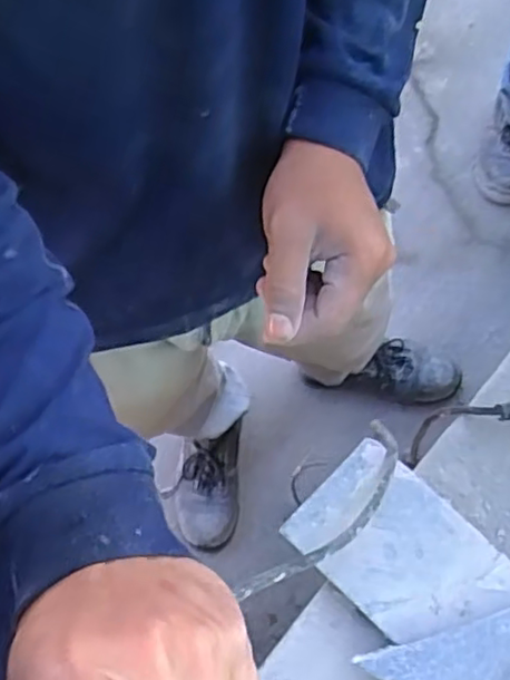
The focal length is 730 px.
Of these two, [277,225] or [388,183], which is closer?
[277,225]

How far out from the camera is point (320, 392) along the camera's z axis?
51.25 inches

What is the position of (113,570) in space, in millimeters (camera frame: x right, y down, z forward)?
(-51, 84, 263)

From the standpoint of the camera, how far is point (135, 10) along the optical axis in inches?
13.18

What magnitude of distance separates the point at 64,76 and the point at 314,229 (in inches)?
5.57

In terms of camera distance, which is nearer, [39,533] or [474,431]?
[39,533]

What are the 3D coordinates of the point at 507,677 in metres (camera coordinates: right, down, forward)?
(0.156, 0.209, 0.428)

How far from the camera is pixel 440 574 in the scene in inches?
18.65

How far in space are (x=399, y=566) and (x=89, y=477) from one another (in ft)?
0.872

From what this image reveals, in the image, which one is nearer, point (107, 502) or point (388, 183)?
point (107, 502)

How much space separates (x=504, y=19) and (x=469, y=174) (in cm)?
33.0

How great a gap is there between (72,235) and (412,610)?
31.8cm

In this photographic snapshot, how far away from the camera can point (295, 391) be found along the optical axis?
1.320m

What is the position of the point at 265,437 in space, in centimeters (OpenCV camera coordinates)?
(2.0, 17.9, 132.2)

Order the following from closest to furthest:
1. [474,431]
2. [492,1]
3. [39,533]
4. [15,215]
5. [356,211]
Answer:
[39,533]
[15,215]
[356,211]
[474,431]
[492,1]

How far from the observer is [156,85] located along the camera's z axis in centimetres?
36.6

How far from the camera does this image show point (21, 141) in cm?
38.7

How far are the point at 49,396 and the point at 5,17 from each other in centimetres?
16.4

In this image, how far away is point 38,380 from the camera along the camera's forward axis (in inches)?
12.18

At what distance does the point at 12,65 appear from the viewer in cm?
35.4

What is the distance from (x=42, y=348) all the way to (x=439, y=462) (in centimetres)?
31.7

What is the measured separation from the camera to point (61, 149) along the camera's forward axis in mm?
388

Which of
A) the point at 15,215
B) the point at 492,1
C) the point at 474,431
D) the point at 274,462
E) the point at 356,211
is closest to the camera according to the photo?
the point at 15,215
